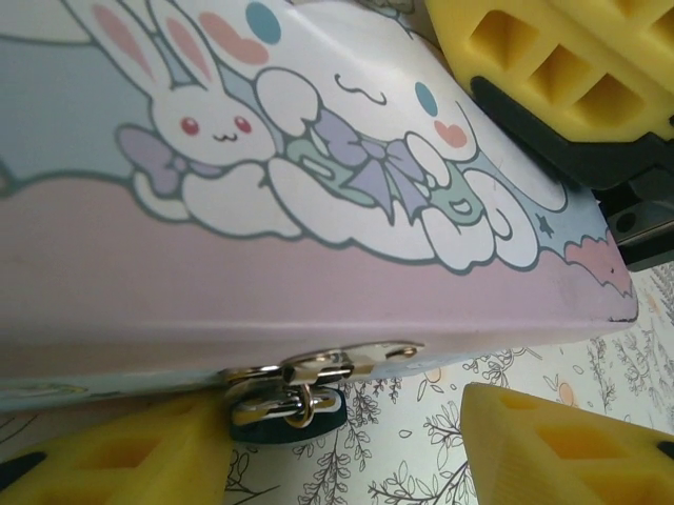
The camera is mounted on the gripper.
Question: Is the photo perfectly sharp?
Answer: No, it looks slightly soft and grainy.

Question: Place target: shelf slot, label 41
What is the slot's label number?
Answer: Label 41

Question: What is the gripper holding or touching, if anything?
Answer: Possibly the cartoon-printed box

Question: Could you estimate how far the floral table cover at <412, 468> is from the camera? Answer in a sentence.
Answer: The floral table cover at <412, 468> sits about 13.1 cm away.

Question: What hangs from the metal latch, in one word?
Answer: Padlock

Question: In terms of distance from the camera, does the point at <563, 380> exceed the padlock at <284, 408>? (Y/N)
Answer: Y

